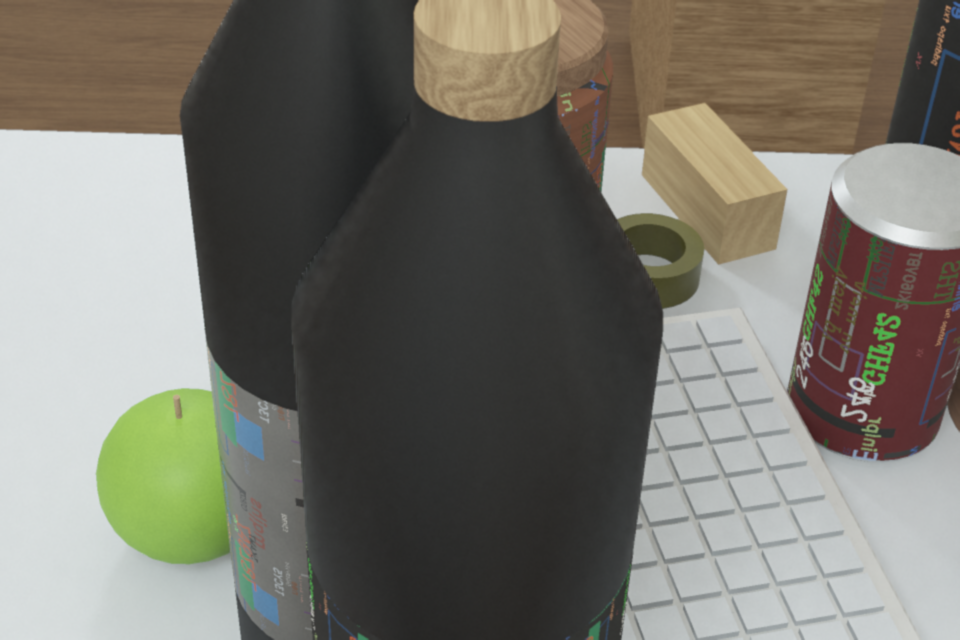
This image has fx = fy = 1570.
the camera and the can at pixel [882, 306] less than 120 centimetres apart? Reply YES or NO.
YES
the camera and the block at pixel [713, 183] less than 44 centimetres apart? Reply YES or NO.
NO
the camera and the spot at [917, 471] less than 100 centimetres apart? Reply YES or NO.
YES
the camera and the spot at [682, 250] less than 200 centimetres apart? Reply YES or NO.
YES
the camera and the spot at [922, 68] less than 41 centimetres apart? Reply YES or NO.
NO
